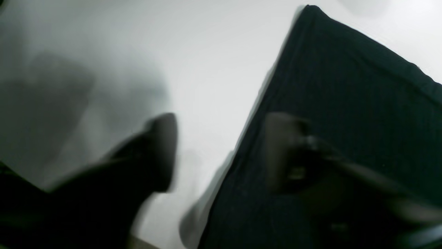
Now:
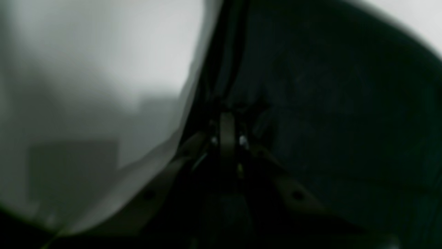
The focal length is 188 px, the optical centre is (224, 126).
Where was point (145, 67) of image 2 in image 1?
[199, 147]
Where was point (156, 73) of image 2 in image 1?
[204, 151]
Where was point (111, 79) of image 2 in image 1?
[180, 151]
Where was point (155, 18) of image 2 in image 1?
[209, 123]
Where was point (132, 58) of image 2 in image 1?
[193, 142]
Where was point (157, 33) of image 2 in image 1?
[209, 130]
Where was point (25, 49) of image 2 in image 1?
[141, 130]
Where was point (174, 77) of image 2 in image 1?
[213, 154]
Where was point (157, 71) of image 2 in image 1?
[205, 150]
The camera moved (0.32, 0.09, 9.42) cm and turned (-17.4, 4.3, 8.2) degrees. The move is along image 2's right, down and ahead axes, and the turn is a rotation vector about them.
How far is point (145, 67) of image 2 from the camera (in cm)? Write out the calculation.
In image 1: (199, 147)
Lens distortion: small
Without the rotation = (199, 147) rotated by (17.4, -4.3, -8.2) degrees = (183, 94)
Disparity in x = 183 - 145 = 38 px
Pixels from centre = 183 - 224 = -41 px
Depth = (focal length · move right - pixels from centre · move ahead) / disparity = (188 · 0.32 - (-41) · 9.42) / 38 = (60.16 - (-386.22)) / 38 = 446.38 / 38 = 11.7 cm
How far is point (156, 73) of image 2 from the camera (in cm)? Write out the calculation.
In image 1: (204, 151)
Lens distortion: small
Without the rotation = (204, 151) rotated by (17.4, -4.3, -8.2) degrees = (189, 97)
Disparity in x = 189 - 156 = 33 px
Pixels from centre = 189 - 224 = -35 px
Depth = (focal length · move right - pixels from centre · move ahead) / disparity = (188 · 0.32 - (-35) · 9.42) / 33 = (60.16 - (-329.7)) / 33 = 389.86 / 33 = 11.8 cm
